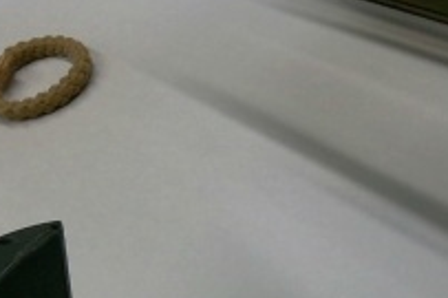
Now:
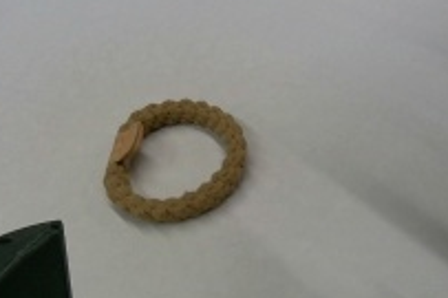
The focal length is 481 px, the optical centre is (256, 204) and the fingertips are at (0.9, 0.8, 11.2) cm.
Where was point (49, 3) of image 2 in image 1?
out of view
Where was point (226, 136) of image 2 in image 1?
[75, 56]
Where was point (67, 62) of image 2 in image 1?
out of view
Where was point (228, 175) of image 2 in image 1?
[72, 78]
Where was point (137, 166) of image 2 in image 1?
[10, 87]
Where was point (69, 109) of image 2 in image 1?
out of view
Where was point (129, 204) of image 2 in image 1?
out of view
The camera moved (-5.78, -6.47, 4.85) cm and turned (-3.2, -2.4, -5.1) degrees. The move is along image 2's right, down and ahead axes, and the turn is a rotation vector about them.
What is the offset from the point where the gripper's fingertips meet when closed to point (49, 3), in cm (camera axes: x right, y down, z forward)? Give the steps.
Same point in image 1: out of view, so can't triangulate
Depth ≈ 26.7 cm
Right of the camera ≈ -11.6 cm
Down from the camera ≈ -11.3 cm
Offset = (right, down, depth) - fingertips = (-11.6, -11.3, 26.7) - (0.9, 0.8, 11.2) = (-12.5, -12.1, 15.5) cm
Between the fingers? no
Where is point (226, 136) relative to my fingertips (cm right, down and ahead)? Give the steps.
Same point in image 1: (75, 56)
Lens distortion: small
Without the rotation = (75, 56) rotated by (3.2, 2.4, 5.1) degrees = (109, 14)
Shift in y = 14 - 136 = -122 px
Pixels from centre = 14 - 204 = -190 px
Depth = (focal length · move down - pixels from centre · move ahead) / shift = (481 · (-6.47) - (-190) · 4.85) / (-122) = (-3112.07 - (-921.5)) / (-122) = -2190.57 / (-122) = 18.0 cm
Right of the camera = (x - centre x) · depth / focal length = (226 - 256) · 18.0 / 481 = -1.1 cm
Down from the camera = (y - centre y) · depth / focal length = (136 - 204) · 18.0 / 481 = -2.5 cm
Offset = (right, down, depth) - fingertips = (-1.1, -2.5, 18.0) - (0.9, 0.8, 11.2) = (-2.0, -3.3, 6.8) cm
Between the fingers? no
